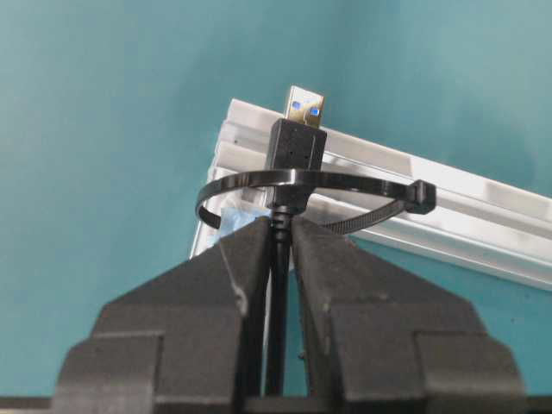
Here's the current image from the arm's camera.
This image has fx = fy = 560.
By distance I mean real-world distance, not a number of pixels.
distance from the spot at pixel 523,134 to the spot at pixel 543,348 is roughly 10.1cm
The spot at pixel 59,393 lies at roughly 6.6cm from the camera.
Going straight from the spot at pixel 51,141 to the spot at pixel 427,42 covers 17.9cm.
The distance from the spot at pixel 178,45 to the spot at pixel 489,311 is 17.3cm.
